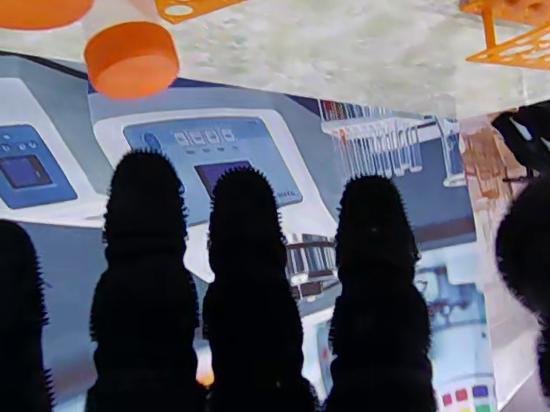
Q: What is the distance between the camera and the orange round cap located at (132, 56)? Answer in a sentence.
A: The estimated depth of the orange round cap located at (132, 56) from the camera is 17.7 centimetres.
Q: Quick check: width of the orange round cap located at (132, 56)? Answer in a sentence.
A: The orange round cap located at (132, 56) is roughly 3.2 centimetres across.
